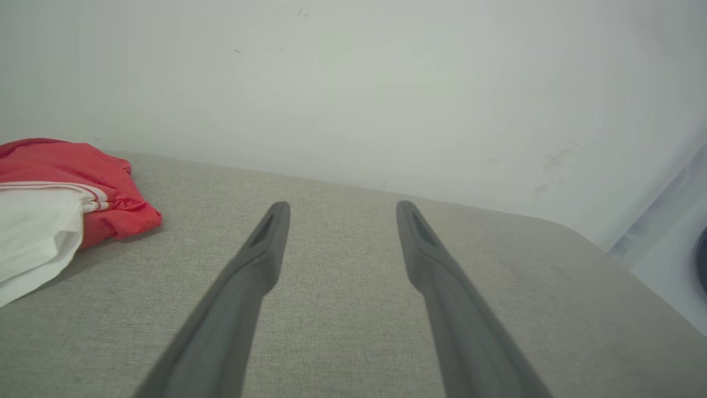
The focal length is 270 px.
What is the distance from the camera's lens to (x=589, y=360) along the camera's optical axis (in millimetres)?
274

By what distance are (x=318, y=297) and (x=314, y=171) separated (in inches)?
16.28

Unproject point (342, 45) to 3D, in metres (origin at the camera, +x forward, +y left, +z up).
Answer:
(0.519, 0.018, 0.281)

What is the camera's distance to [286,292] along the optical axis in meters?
0.25

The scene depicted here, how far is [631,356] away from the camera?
29.8 centimetres

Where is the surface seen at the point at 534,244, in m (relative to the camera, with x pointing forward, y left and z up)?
(0.469, -0.323, -0.096)

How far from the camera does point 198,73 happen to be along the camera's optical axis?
1.652 ft

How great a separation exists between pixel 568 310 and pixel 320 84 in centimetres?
54.8

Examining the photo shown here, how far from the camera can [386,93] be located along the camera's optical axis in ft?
1.89

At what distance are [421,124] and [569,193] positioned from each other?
55.7cm

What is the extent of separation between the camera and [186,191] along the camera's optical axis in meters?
0.34

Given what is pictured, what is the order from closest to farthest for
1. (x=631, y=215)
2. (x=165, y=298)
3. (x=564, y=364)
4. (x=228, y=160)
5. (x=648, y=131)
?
(x=165, y=298)
(x=564, y=364)
(x=228, y=160)
(x=648, y=131)
(x=631, y=215)

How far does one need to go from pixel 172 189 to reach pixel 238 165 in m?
0.27

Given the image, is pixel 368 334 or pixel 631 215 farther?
pixel 631 215

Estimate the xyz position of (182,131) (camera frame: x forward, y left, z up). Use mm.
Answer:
(549, 349, 122)

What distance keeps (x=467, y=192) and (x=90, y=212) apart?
751mm

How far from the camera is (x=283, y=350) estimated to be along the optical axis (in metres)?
0.21

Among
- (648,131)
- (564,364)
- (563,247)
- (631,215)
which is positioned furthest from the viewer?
(631,215)

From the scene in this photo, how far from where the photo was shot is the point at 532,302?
0.33 m

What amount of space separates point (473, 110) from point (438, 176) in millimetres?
178

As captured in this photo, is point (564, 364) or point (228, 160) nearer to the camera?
point (564, 364)

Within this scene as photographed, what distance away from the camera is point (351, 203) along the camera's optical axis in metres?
0.43

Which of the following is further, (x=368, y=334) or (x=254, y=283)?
(x=368, y=334)
